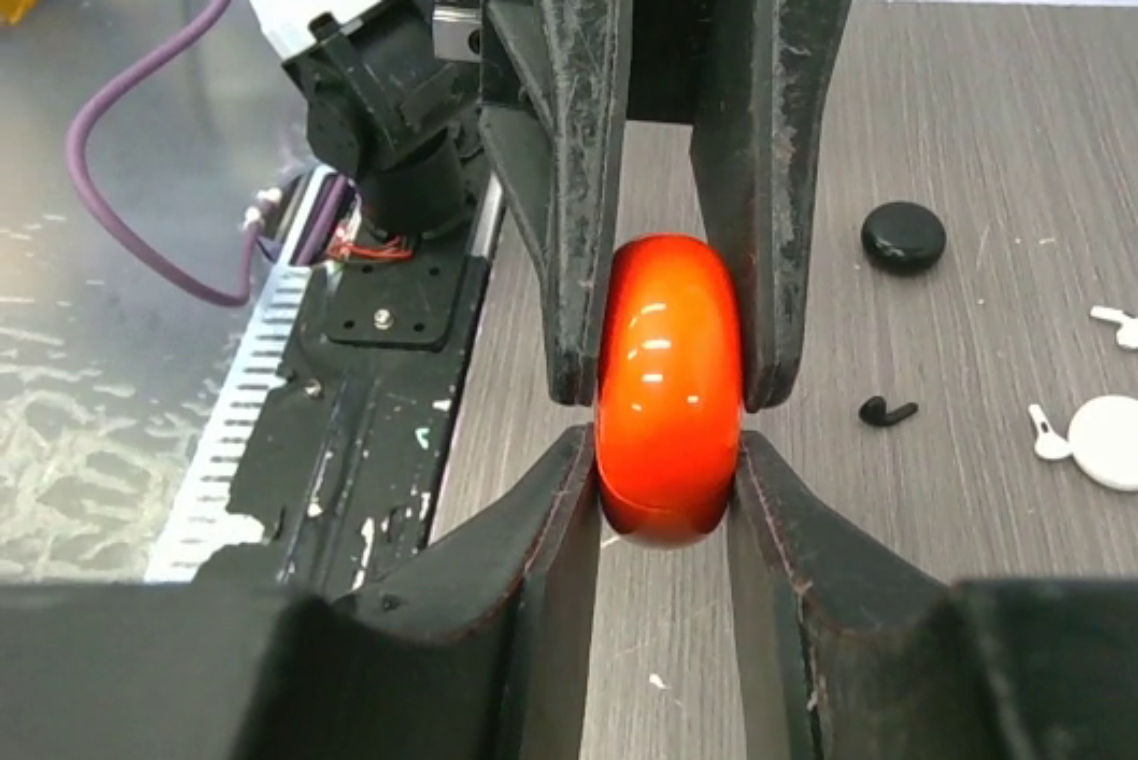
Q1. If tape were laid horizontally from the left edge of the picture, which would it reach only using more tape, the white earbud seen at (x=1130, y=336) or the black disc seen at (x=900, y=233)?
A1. The white earbud.

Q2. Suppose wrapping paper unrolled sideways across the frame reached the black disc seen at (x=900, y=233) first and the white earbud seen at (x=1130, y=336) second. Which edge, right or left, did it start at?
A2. Left.

